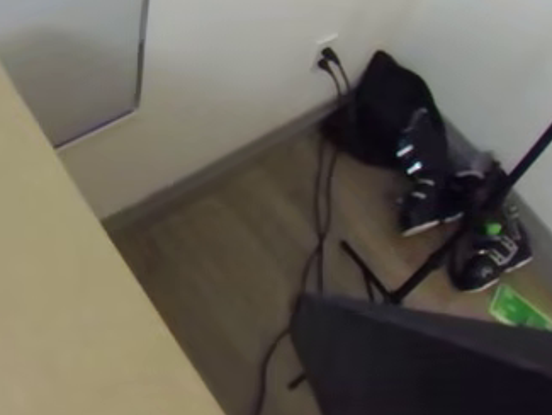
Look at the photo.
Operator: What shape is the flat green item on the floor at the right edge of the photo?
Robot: Roughly rectangular
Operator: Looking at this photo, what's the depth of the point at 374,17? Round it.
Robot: ~1.4 m
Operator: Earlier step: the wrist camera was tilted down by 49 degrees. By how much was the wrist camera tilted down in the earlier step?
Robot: 49 degrees
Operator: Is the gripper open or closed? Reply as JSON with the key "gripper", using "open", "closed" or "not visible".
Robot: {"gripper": "not visible"}
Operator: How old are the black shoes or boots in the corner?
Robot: The photo can't show how old they are.
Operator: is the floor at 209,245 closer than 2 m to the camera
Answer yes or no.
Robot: Yes
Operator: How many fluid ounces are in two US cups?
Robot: There are 16 US fluid ounces in two US cups.
